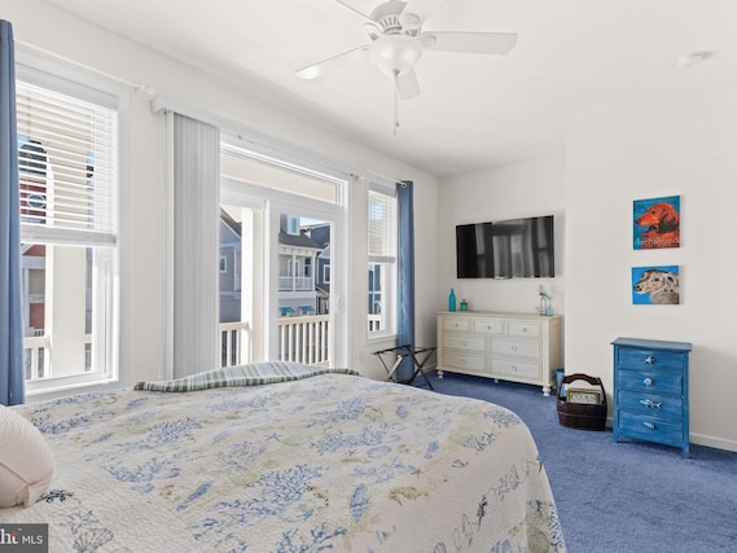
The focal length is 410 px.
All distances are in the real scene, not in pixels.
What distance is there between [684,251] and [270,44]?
130 inches

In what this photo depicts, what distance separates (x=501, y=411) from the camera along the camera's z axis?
149 cm

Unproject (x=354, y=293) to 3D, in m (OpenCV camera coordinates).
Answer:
(-0.15, 0.17, 4.22)

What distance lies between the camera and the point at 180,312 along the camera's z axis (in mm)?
2674

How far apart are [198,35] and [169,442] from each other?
92.5 inches

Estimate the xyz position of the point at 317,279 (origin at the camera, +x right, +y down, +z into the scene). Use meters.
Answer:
(-0.49, 0.03, 4.03)

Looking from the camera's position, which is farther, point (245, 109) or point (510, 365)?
point (510, 365)

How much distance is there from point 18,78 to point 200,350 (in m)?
1.77

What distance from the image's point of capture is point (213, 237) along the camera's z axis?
286 cm

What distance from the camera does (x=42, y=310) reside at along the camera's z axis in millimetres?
2328

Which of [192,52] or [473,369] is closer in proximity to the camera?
[192,52]

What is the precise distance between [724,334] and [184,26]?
411 centimetres

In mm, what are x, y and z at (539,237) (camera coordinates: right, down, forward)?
(1994, -453, 4763)

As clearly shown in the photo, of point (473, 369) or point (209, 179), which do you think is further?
point (473, 369)

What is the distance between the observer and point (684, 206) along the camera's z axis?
3079 millimetres

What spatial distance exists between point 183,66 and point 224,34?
1.66 ft

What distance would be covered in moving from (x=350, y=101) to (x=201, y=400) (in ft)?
8.52

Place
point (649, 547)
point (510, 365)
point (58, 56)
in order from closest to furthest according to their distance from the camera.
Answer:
point (649, 547)
point (58, 56)
point (510, 365)

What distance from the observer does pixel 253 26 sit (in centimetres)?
239

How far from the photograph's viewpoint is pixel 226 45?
102 inches

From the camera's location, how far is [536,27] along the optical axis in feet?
7.68

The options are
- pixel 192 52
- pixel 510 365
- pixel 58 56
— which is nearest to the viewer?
pixel 58 56

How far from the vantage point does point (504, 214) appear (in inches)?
201
